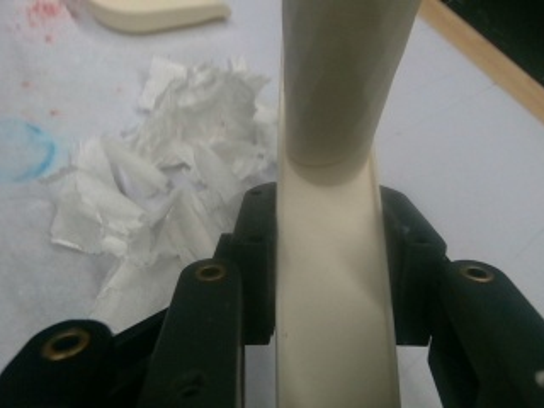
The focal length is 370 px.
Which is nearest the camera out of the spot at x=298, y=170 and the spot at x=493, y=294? the spot at x=493, y=294
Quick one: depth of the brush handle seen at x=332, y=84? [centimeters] about 7.4 cm
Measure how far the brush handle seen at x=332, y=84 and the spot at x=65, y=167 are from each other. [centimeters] about 18.7 cm
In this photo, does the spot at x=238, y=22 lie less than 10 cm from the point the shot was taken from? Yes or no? no
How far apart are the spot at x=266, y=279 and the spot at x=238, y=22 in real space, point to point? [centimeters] about 28.8 cm
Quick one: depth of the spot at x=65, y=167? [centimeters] about 21.1 cm
